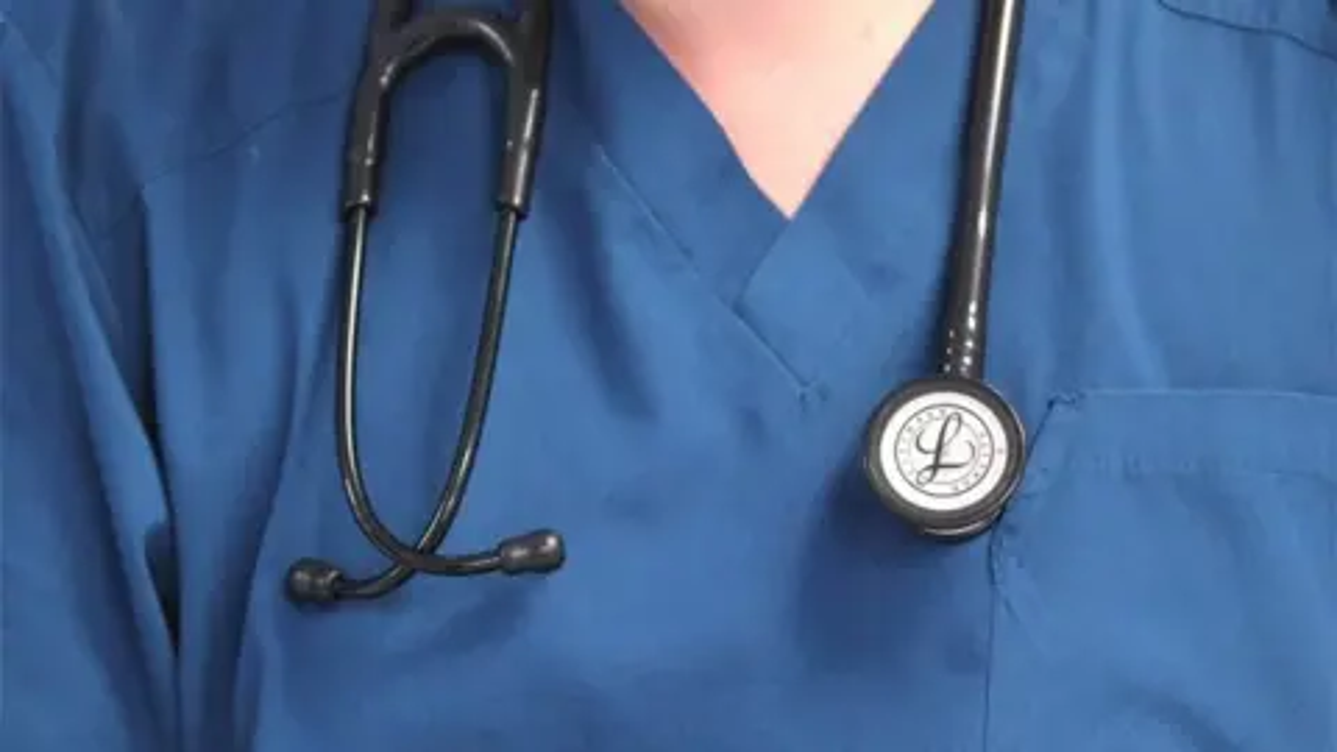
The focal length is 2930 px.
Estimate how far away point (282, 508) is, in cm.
85.0
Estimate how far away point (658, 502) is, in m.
0.834
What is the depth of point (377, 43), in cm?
87.9
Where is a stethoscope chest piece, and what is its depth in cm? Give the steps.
Location: (945, 455)
Edges: (909, 385), (981, 530)
Apparent size = sqrt((981 - 909)**2 + (530 - 385)**2) = 162 px
Actual size ~ 4.4 cm
Depth = focal length * actual size / apparent size = 2930 * 4.4 / 162 = 79.6 cm
